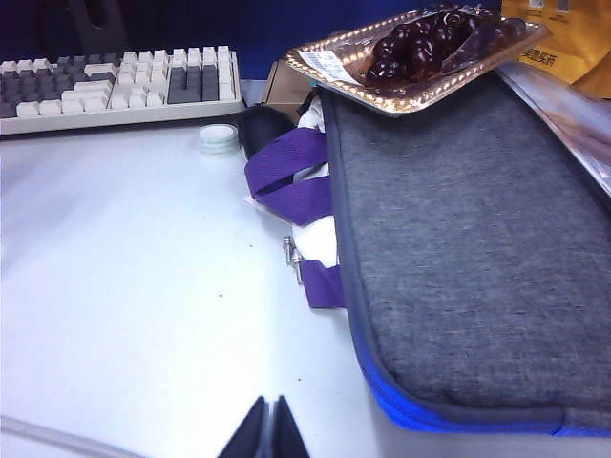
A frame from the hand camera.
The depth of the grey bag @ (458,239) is 9.8 inches.
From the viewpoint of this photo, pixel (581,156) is 11.1 inches away.
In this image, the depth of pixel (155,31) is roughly 24.5 inches.
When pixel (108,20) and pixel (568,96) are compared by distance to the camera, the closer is pixel (568,96).
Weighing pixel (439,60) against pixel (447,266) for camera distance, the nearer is pixel (447,266).
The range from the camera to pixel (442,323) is 7.8 inches.
